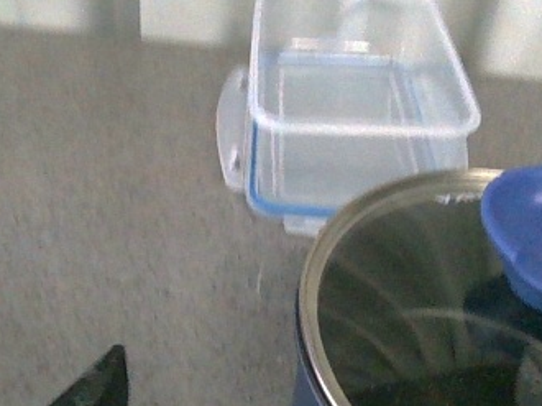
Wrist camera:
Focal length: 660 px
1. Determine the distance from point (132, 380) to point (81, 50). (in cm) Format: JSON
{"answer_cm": 38.4}
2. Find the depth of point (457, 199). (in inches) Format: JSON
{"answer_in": 11.7}
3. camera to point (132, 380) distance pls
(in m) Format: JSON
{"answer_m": 0.337}
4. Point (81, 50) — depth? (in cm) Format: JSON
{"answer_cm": 61.9}
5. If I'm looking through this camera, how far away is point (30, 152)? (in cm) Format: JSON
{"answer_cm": 50.4}
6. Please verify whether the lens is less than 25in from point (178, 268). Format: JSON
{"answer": true}
